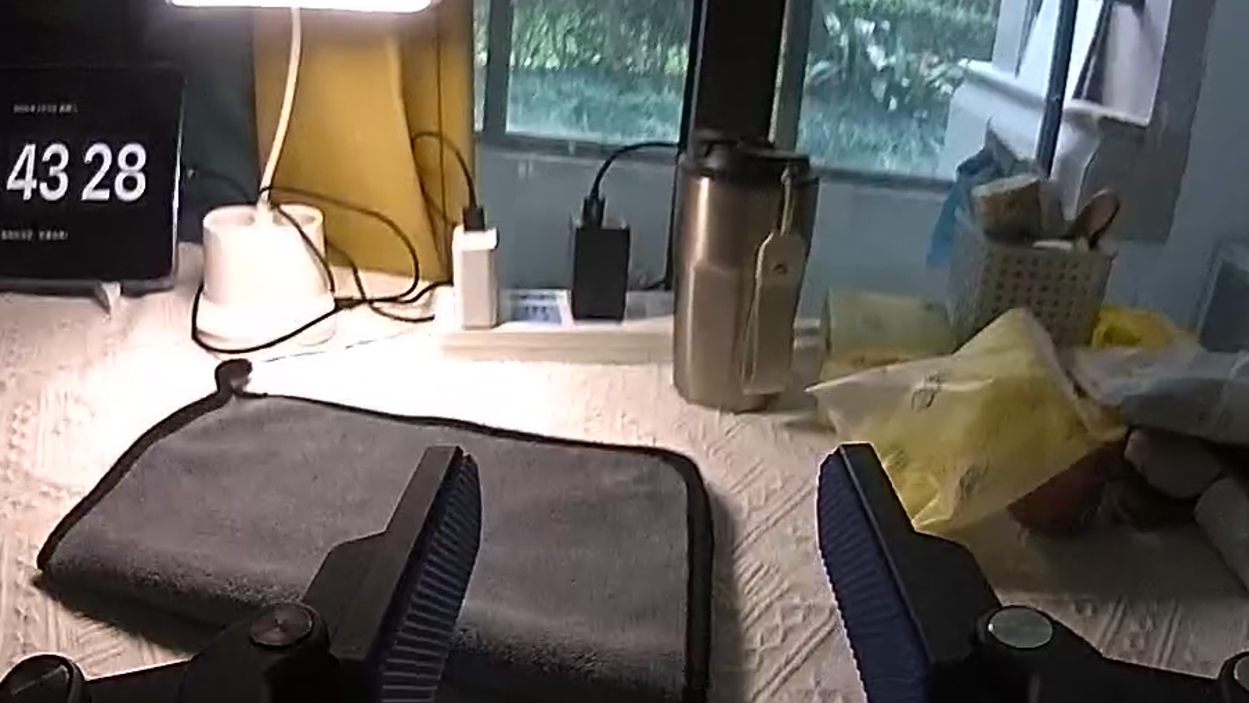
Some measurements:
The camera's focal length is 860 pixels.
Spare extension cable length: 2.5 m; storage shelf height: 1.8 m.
1. Guess the length of the steel tumbler at column 737, row 277. [inches]
6.7 inches
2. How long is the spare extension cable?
It is 2.5 m long.
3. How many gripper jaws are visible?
There are two gripper jaws.
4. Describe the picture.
A gripper reaches over a cloth-covered table holding a folded grey towel, a metal tumbler, a lit lamp, a digital clock display and some bags, with a window behind.
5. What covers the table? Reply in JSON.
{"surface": "cream textured tablecloth"}
